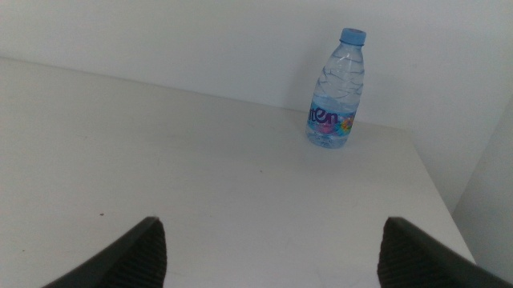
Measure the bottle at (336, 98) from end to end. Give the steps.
Physical size ≈ 16.9 cm
Opposite edges: (324, 147), (353, 29)
Size in the image = √((353 − 324)² + (147 − 29)²) = 122 px
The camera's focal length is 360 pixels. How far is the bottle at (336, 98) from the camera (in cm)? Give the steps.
Depth = focal length × physical size ÷ size in the image = 360 × 16.9 ÷ 122 = 49.9 cm
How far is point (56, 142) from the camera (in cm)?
45.1
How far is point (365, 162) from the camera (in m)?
0.525
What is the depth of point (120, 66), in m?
0.655
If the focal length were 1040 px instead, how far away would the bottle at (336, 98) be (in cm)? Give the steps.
Depth = focal length × physical size ÷ size in the image = 1040 × 16.9 ÷ 122 = 144.1 cm
